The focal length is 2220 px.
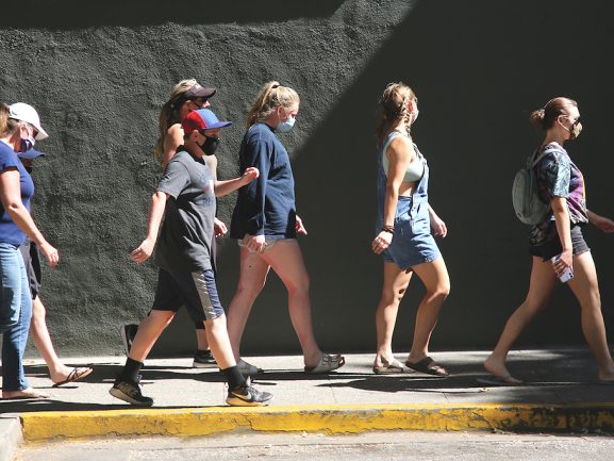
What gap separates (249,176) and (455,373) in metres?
2.81

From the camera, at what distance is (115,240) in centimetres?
1652

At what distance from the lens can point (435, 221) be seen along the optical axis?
15306 mm

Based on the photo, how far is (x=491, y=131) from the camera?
1670cm

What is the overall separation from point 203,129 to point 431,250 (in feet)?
7.24

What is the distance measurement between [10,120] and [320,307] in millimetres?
4134

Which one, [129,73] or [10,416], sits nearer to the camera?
[10,416]

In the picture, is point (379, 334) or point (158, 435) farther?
point (379, 334)

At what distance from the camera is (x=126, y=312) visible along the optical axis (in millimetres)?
16597

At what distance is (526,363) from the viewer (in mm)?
15843

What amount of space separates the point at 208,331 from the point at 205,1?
4406 millimetres

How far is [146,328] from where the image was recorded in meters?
13.0

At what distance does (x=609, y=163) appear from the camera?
16.8 metres

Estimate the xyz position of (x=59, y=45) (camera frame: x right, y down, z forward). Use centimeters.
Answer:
(-182, -136, 1628)

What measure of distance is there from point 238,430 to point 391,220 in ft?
6.51

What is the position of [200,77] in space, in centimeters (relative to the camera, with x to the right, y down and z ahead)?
(-79, -114, 1643)

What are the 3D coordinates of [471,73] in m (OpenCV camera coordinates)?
(1.23, -1.17, 16.61)

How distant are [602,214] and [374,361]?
87.7 inches

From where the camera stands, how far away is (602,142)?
1677 centimetres

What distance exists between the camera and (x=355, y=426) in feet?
41.8
